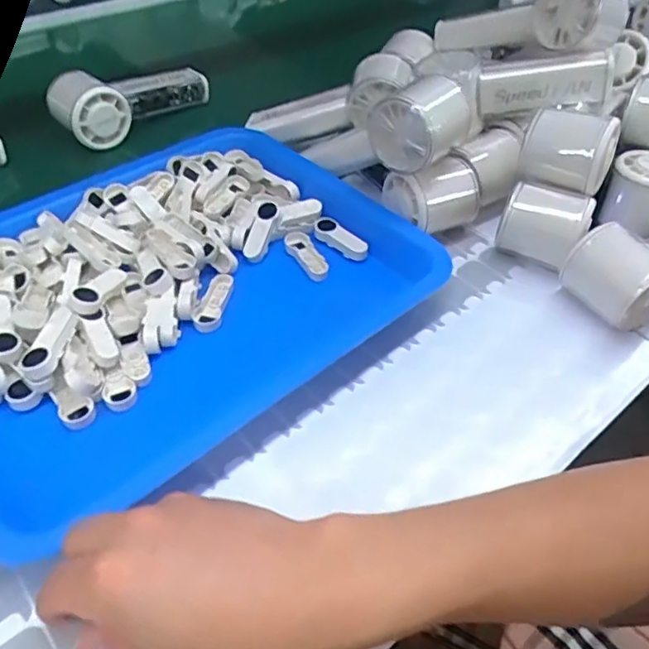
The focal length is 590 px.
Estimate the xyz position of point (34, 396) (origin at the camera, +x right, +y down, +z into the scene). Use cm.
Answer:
(-17.0, 4.2, 34.7)

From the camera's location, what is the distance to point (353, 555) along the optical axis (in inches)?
9.35

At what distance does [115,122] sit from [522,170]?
36.9 cm

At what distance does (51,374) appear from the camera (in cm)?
35.2

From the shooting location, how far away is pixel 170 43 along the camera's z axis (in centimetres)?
86.7

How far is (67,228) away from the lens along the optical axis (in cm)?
41.4

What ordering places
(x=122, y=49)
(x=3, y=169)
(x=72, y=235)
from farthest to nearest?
1. (x=122, y=49)
2. (x=3, y=169)
3. (x=72, y=235)

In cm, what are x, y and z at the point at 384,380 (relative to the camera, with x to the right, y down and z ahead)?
(3.9, 3.6, 38.2)

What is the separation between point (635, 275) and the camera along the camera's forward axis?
0.398 meters

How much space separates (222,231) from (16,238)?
149 millimetres

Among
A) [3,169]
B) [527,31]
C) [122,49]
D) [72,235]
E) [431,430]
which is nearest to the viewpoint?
[431,430]

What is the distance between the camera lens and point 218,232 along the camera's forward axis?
0.447 metres

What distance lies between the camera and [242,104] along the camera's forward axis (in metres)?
0.627

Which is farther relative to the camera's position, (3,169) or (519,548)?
(3,169)

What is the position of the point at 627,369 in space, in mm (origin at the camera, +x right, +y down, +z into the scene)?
(204, 30, 397)

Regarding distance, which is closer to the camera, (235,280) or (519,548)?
(519,548)

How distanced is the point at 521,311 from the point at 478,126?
169 millimetres

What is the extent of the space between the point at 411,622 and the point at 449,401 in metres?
0.174

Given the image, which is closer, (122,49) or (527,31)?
(527,31)

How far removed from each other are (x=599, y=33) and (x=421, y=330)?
0.964 ft

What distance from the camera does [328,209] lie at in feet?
1.548

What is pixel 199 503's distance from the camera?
24.9 centimetres

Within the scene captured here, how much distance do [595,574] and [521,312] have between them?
0.719ft
